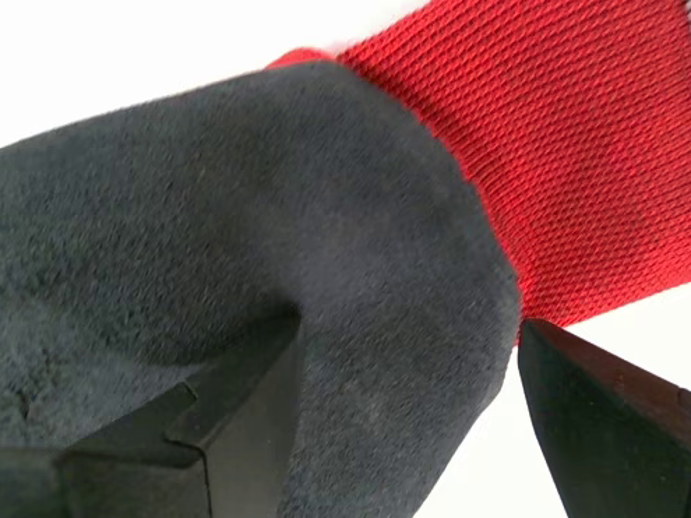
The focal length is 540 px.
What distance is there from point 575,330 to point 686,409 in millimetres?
66

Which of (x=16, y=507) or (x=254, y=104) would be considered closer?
(x=16, y=507)

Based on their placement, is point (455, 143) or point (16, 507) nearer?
point (16, 507)

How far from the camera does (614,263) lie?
0.120 meters

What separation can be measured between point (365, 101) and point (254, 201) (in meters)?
0.030

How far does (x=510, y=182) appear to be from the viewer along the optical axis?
4.61 inches

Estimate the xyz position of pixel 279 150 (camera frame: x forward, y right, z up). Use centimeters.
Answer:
(10.1, -1.2, 2.0)

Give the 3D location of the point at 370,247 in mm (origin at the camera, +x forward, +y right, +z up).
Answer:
(107, 5, 2)

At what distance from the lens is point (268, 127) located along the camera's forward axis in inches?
3.94

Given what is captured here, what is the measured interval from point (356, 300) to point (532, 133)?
0.051m

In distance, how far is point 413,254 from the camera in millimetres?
109

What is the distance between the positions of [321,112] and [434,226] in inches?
1.27

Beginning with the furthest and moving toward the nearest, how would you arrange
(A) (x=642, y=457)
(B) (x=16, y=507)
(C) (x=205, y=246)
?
(C) (x=205, y=246) > (A) (x=642, y=457) > (B) (x=16, y=507)

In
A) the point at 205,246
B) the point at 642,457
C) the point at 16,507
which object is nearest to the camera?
the point at 16,507

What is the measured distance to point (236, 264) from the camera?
0.098 m

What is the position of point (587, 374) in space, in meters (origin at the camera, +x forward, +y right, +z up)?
(0.078, 0.035, -0.017)

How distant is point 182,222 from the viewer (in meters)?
0.097

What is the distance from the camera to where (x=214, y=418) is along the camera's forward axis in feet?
0.210

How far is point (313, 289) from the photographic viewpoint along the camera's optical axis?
0.340 feet

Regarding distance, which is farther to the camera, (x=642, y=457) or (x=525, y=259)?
(x=525, y=259)

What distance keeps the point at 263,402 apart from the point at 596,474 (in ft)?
0.158

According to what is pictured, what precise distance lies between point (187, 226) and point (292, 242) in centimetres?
1.9

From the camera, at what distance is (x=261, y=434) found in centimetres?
7.6
